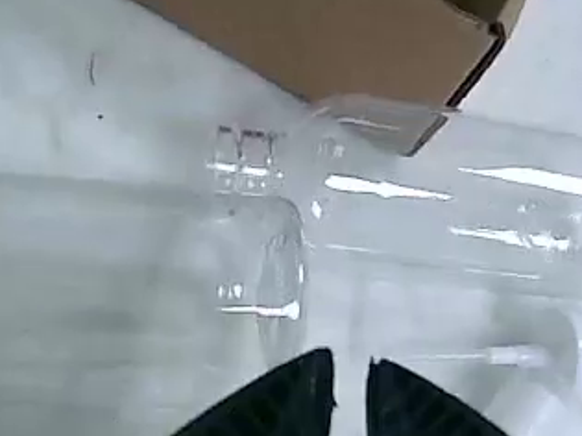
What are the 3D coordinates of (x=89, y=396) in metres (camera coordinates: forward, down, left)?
(0.173, 0.036, 0.040)

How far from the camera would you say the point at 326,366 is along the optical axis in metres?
0.13

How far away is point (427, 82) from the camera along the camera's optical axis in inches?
7.85

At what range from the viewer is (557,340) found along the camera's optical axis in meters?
0.21

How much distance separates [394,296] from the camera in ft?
0.68

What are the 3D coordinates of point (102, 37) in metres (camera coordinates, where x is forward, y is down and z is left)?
(0.212, -0.044, 0.045)

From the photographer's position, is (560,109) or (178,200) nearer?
(178,200)

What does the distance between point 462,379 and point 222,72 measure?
3.91 inches

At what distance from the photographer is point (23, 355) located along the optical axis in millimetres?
173

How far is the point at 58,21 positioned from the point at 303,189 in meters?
0.07

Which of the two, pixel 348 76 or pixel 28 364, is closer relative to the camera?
pixel 28 364

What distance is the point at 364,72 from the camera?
8.10 inches

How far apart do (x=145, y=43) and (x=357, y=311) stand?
0.280ft

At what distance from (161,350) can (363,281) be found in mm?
53

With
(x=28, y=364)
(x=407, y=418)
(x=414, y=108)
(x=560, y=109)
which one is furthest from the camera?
(x=560, y=109)

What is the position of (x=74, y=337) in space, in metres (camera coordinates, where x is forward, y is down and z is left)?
(0.178, 0.025, 0.044)

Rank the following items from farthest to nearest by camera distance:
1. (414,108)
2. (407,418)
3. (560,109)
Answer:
1. (560,109)
2. (414,108)
3. (407,418)

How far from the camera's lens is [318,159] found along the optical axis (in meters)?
0.22

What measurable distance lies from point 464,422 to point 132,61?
5.26 inches

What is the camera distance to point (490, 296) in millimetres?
217

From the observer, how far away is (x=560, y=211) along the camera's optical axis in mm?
237

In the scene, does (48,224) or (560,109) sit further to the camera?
(560,109)
